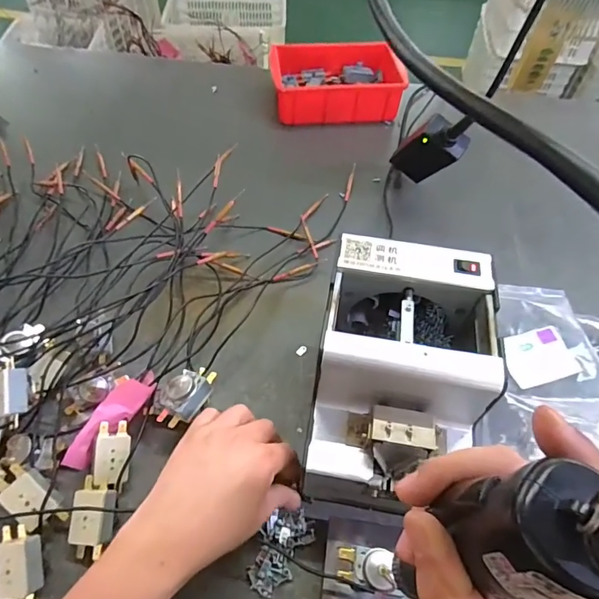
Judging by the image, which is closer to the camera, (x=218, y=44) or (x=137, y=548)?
(x=137, y=548)

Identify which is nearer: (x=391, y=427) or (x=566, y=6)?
(x=391, y=427)

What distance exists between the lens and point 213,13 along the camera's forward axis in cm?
203.2

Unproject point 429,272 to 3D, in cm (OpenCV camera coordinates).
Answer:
(10.1, -2.1, 34.5)

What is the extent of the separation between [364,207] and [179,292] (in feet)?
0.879

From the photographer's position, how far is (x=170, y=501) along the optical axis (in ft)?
0.950

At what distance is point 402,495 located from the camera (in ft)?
0.626

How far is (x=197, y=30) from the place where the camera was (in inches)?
68.60

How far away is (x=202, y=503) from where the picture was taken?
28.9 centimetres

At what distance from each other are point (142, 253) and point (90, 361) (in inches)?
5.11

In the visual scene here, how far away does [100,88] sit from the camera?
765 mm

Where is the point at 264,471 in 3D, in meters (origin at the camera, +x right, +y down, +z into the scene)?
(-0.025, 0.122, 0.314)

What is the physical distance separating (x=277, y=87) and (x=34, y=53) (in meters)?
0.469

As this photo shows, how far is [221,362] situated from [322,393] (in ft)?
0.469

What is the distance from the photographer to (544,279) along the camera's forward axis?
551mm

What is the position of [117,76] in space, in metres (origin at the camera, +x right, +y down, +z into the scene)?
(-0.318, -0.389, 0.774)

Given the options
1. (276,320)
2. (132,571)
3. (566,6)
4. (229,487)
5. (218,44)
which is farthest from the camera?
(566,6)

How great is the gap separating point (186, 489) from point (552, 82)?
2.114m

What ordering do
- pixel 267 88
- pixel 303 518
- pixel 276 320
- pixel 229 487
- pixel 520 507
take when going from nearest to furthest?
pixel 520 507 → pixel 229 487 → pixel 303 518 → pixel 276 320 → pixel 267 88

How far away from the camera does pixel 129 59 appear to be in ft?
2.558

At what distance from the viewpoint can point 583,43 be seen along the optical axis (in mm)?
1653

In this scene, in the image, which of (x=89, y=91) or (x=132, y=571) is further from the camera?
(x=89, y=91)

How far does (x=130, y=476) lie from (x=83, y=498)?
0.044 metres
